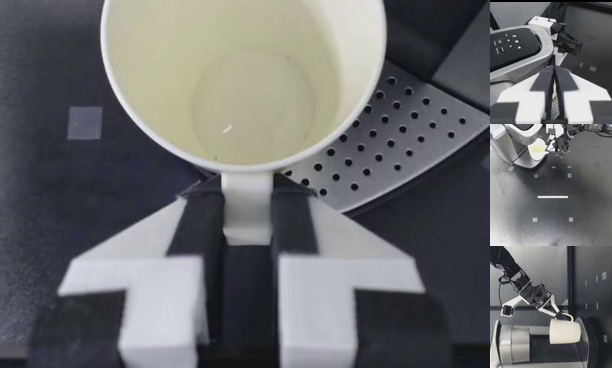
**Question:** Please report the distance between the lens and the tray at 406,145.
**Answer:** The range from the camera to the tray at 406,145 is 0.223 m.

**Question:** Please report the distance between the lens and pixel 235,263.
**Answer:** The range from the camera to pixel 235,263 is 0.254 m.

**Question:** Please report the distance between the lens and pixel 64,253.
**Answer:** The range from the camera to pixel 64,253 is 0.259 m.

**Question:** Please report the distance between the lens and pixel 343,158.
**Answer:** The range from the camera to pixel 343,158 is 0.223 m.

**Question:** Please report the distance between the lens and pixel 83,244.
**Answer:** The range from the camera to pixel 83,244 is 0.259 m.

